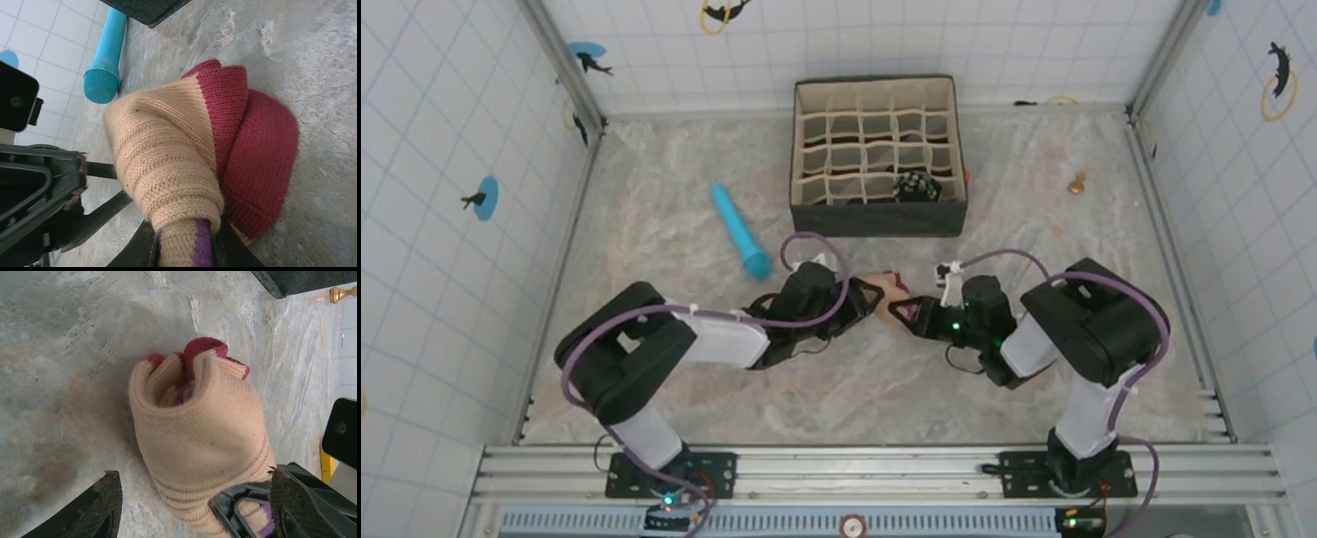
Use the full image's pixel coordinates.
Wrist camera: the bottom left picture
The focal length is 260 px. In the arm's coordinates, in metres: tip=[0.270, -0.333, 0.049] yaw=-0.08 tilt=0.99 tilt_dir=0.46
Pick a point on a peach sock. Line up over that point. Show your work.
Peach sock: at (201, 427)
Going straight down, the gripper lands at: (161, 474)
Error right in the picture ≈ 0.001 m
Error up in the picture ≈ 0.021 m
Picture right, in the arm's axes = (cos(yaw), sin(yaw)) = (cos(-0.08), sin(-0.08)) = (0.997, -0.080)
Picture up, in the arm's axes = (-sin(yaw), cos(yaw)) = (0.080, 0.997)
Move = error right · picture right + error up · picture up = 0.001 · (0.997, -0.080) + 0.021 · (0.080, 0.997) = (0.003, 0.021) m
New position = tip + move = (0.270, -0.333) + (0.003, 0.021) = (0.273, -0.312) m
Distance to move = √(0.003² + 0.021²) = 0.021 m
Lined up before the move (within 0.02 m)? 0.021 ≥ 0.02, so no
